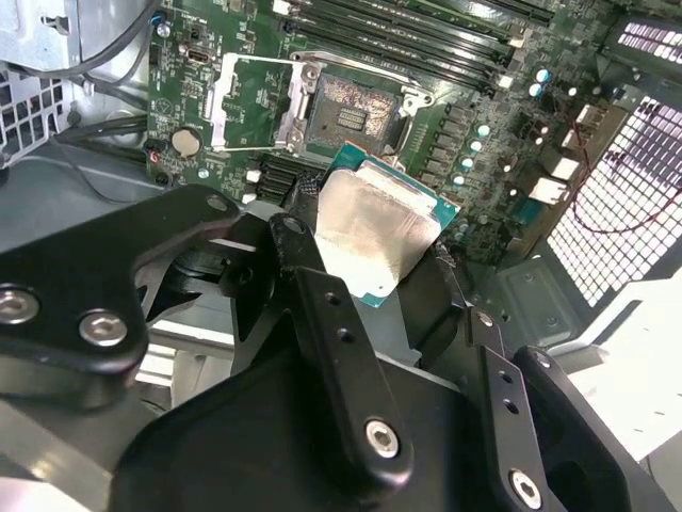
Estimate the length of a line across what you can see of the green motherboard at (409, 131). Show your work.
Physical size ~ 30.0 cm
Edge pixels: (149, 131), (559, 131)
Apparent size = 559 - 149 = 410 px
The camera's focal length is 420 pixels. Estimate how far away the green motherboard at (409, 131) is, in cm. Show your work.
Distance = focal length * physical size / apparent size = 420 * 30.0 / 410 = 30.7 cm
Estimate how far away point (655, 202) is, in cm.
22.8
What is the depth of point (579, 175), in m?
0.295
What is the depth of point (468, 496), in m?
0.068
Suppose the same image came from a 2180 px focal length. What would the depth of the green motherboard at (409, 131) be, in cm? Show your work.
Distance = focal length * physical size / apparent size = 2180 * 30.0 / 410 = 159.5 cm
